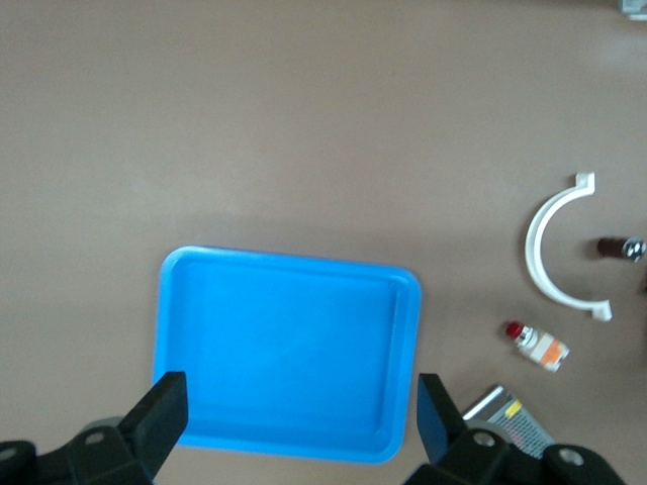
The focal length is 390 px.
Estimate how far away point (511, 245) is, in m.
0.533
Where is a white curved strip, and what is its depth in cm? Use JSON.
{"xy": [584, 181], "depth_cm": 51.3}
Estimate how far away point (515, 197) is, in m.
0.528
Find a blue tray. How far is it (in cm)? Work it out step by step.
Location: (293, 348)
Edges: (157, 342), (411, 367)
Span in pixels = √((411 − 157)² + (367 − 342)²) = 255 px
Real span ≈ 33.4 cm
Depth = focal length × real span / span in pixels = 390 × 33.4 / 255 = 51.1 cm
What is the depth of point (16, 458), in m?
0.095
